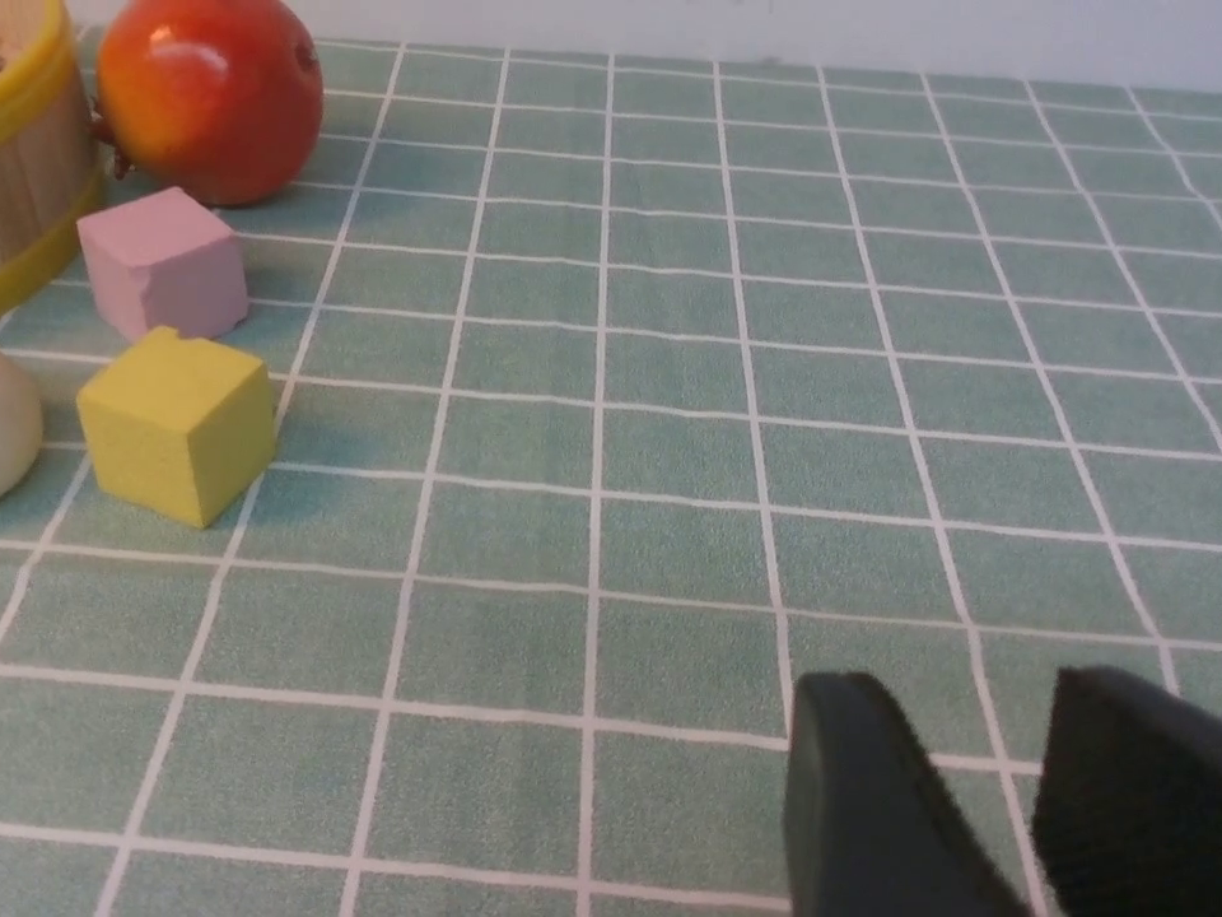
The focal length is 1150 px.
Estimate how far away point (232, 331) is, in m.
0.376
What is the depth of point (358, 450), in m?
0.337
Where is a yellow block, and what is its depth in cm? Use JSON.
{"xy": [173, 405], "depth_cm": 29.3}
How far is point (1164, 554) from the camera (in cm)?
32.2
